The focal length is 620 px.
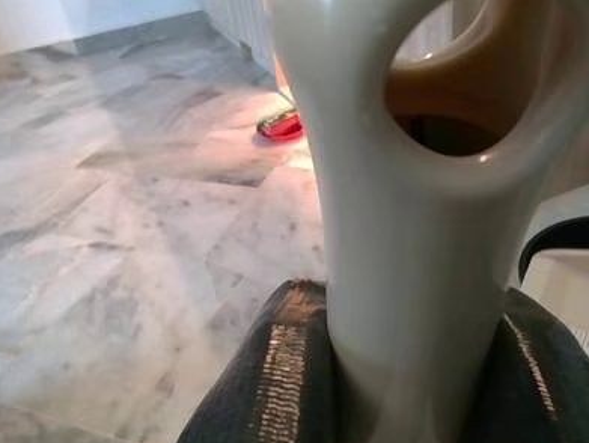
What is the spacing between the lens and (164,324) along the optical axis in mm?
1236

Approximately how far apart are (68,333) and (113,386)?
0.654ft

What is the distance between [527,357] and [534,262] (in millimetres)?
629

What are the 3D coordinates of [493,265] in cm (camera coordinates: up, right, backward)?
(-0.5, 2.1, -6.3)

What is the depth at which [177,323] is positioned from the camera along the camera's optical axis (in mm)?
1231

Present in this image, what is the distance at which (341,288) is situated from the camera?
68mm

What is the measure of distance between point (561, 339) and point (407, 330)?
23mm

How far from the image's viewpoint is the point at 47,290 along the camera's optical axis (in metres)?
1.385

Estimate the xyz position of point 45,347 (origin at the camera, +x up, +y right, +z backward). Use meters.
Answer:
(-0.247, -0.481, -1.232)

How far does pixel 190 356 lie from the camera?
3.766ft

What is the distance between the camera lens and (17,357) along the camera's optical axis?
3.985ft

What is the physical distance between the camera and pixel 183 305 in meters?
1.278

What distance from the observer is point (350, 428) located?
0.262 ft

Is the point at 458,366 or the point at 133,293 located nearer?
the point at 458,366

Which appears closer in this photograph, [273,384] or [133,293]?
[273,384]

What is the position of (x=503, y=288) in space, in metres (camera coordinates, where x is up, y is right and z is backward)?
(-0.007, 0.024, -0.067)

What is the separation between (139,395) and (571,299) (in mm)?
767

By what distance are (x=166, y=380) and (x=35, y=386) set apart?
243 mm

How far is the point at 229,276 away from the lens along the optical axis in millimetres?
1334
